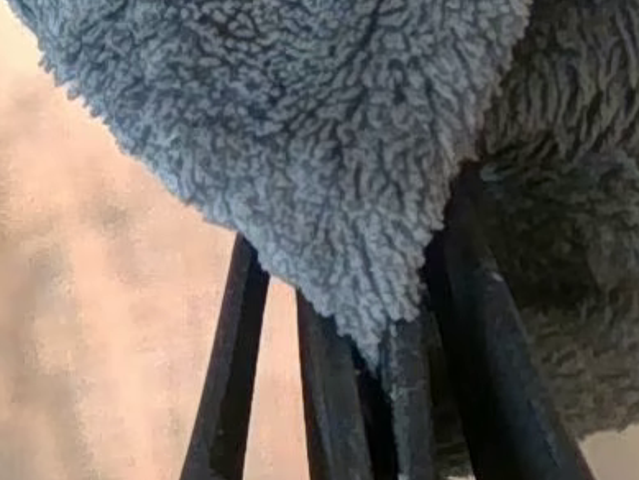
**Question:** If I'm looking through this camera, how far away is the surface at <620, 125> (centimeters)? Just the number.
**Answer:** 12.2

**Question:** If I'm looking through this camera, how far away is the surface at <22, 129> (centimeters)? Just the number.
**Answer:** 42.1

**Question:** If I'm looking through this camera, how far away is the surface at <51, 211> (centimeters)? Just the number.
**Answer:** 42.9

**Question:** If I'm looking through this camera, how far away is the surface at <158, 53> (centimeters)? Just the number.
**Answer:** 10.5

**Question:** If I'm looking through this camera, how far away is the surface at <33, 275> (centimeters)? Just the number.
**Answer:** 44.9

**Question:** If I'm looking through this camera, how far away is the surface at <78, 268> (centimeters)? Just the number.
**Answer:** 43.5

